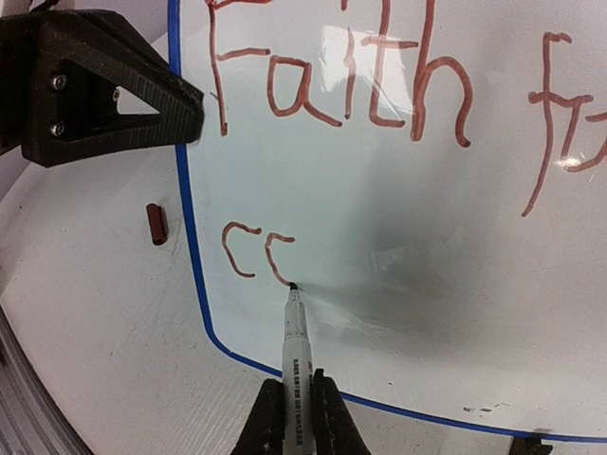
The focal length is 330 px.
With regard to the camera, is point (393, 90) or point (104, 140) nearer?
point (393, 90)

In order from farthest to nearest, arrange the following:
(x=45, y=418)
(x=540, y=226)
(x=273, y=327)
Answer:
1. (x=45, y=418)
2. (x=273, y=327)
3. (x=540, y=226)

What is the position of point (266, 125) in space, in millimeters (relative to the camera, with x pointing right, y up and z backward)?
(-10, 36, -109)

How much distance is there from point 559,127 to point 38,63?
18.1cm

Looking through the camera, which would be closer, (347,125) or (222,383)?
(347,125)

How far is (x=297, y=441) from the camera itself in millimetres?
73

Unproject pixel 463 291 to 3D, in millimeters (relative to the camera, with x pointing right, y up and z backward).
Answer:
(63, -24, -110)

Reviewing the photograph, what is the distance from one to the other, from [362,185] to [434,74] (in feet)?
0.142

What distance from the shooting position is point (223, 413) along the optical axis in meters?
0.196

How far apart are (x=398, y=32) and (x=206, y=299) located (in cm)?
15.3

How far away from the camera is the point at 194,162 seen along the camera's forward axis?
0.129 meters

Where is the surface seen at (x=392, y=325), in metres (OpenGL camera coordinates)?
(0.041, -0.041, -0.131)

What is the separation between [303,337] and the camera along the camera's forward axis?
0.359 feet

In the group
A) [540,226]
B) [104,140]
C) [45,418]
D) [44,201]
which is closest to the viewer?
[540,226]

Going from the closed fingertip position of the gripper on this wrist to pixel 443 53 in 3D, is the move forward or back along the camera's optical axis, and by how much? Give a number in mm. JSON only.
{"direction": "back", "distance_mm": 17}

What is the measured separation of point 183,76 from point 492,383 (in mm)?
191

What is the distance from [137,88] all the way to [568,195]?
15.3 centimetres

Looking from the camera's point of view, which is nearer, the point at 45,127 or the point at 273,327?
the point at 45,127

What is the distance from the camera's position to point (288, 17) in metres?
0.088

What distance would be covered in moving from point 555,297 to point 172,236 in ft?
0.900

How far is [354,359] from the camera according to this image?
0.150m

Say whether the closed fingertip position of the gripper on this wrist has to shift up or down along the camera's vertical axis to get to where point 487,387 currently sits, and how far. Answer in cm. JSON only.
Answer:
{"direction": "down", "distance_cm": 2.6}

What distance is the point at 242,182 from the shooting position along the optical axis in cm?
12.5

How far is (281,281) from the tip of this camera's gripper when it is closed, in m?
0.056

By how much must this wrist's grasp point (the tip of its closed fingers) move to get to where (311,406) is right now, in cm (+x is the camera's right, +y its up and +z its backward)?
(0.2, 0.1, 1.0)

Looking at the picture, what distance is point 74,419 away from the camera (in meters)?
0.203

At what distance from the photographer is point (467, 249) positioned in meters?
0.102
